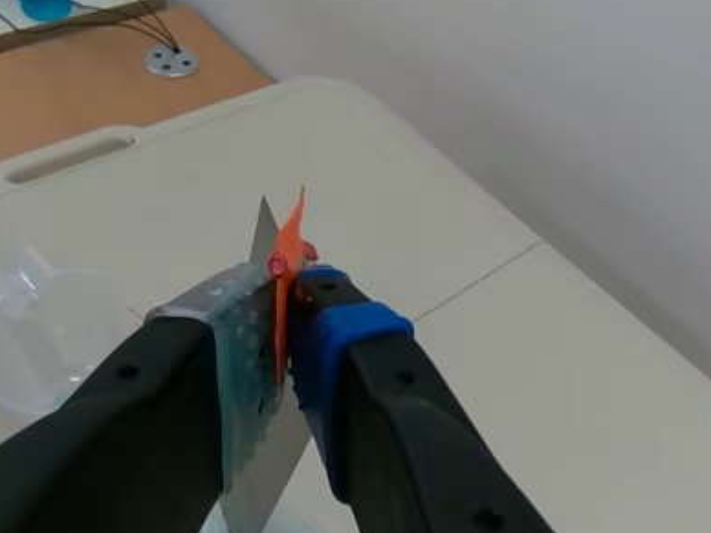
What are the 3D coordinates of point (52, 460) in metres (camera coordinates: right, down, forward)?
(-0.030, 0.019, 0.071)

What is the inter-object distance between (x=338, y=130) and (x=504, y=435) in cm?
30.6

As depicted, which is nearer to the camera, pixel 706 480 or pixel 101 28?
pixel 706 480

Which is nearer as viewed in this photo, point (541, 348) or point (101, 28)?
point (541, 348)

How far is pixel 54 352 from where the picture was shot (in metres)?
0.415

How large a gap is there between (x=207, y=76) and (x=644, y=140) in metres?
0.603

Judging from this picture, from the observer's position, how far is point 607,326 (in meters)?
0.539

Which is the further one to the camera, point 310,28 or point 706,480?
point 310,28

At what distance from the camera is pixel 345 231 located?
55.7 cm

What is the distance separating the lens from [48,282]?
388mm

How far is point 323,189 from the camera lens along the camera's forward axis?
58.3cm

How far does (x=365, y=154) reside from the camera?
2.032ft

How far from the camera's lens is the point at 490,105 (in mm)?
749

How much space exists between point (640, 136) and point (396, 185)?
0.228 m

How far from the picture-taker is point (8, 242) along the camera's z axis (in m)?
0.492

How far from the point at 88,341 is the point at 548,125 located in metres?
0.485

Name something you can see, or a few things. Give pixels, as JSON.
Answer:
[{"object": "orange handle", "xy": [292, 246]}, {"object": "plate", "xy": [251, 475]}]

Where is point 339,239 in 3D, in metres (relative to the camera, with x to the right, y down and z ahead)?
(-0.012, -0.021, 0.551)
